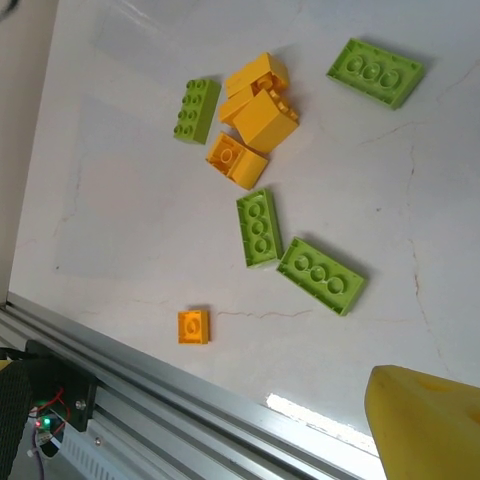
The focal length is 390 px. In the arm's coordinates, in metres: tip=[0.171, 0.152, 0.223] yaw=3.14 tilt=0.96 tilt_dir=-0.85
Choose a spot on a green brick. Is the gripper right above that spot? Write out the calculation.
Green brick: at (335, 285)
Where the gripper would land: (429, 342)
Error right in the image ≈ -0.056 m
Error up in the image ≈ 0.039 m
Image right, in the arm's axes = (cos(yaw), sin(yaw)) = (cos(3.14), sin(3.14)) = (-1.000, 0.002)
Image up, in the arm's axes = (-sin(yaw), cos(yaw)) = (-0.002, -1.000)
Move = error right × image right + error up × image up = -0.056 × (-1.000, 0.002) + 0.039 × (-0.002, -1.000) = (0.056, -0.039) m
New position = tip + move = (0.171, 0.152) + (0.056, -0.039) = (0.227, 0.113) m
Length of the move = √(0.056² + (-0.039)²) = 0.068 m
Lined up (within 0.02 m)? 0.068 ≥ 0.02, so no
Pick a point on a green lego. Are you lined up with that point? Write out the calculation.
Green lego: at (384, 75)
Where the gripper would land: (429, 342)
Error right in the image ≈ -0.007 m
Error up in the image ≈ 0.185 m
Image right, in the arm's axes = (cos(yaw), sin(yaw)) = (cos(3.14), sin(3.14)) = (-1.000, 0.002)
Image up, in the arm's axes = (-sin(yaw), cos(yaw)) = (-0.002, -1.000)
Move = error right × image right + error up × image up = -0.007 × (-1.000, 0.002) + 0.185 × (-0.002, -1.000) = (0.007, -0.185) m
New position = tip + move = (0.171, 0.152) + (0.007, -0.185) = (0.178, -0.033) m
Length of the move = √(0.007² + (-0.185)²) = 0.185 m
Lined up (within 0.02 m)? 0.185 ≥ 0.02, so no
